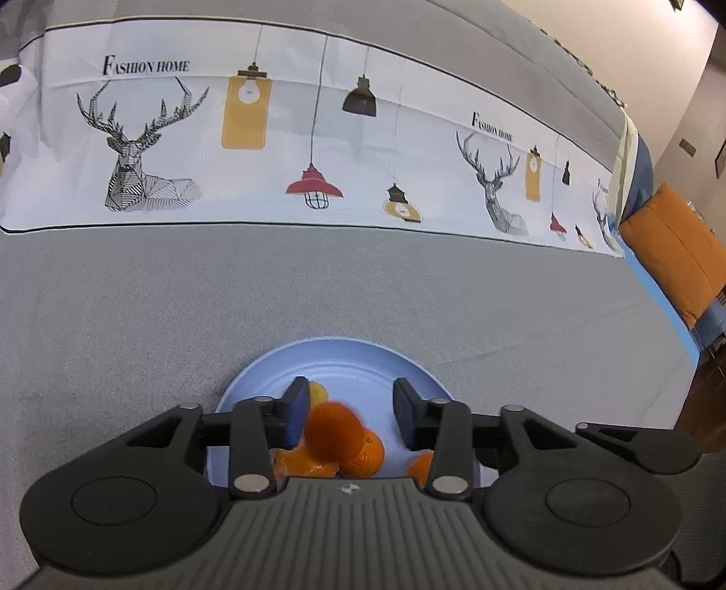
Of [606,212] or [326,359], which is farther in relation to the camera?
[606,212]

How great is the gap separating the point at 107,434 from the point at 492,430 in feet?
0.774

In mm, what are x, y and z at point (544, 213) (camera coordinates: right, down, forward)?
(461, -216, 706)

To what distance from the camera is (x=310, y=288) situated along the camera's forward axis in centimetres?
33.7

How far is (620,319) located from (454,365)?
53.0 cm

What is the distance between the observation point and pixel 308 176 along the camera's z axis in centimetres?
44.3

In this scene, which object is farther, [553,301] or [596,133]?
[596,133]

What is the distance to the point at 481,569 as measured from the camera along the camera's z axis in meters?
0.037

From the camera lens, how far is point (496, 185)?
24.23 inches

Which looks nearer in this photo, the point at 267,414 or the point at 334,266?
the point at 267,414

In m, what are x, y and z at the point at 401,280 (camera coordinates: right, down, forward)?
(0.055, -0.026, 0.394)

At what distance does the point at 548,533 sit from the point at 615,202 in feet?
4.502

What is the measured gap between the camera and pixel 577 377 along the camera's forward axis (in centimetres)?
38.1

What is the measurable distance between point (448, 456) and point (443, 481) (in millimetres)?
10

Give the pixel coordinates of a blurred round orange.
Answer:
(333,435)

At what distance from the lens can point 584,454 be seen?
6.1 cm

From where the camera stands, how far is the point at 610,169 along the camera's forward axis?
83.8cm

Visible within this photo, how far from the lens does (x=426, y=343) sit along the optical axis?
13.31 inches
